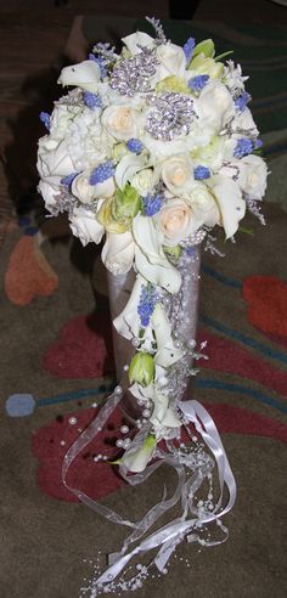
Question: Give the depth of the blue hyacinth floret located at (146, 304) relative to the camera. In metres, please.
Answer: About 1.39 metres.

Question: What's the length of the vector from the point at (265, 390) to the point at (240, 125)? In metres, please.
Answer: About 0.51 metres.

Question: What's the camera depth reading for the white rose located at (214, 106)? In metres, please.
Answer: About 1.31 metres.

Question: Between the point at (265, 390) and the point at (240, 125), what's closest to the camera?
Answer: The point at (240, 125).

